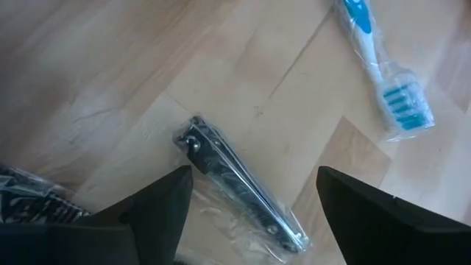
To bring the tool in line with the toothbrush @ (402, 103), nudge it right.
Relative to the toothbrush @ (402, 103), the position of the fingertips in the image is lower.
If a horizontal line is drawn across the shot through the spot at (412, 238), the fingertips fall above it.
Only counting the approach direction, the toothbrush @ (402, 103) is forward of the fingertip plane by 2in.
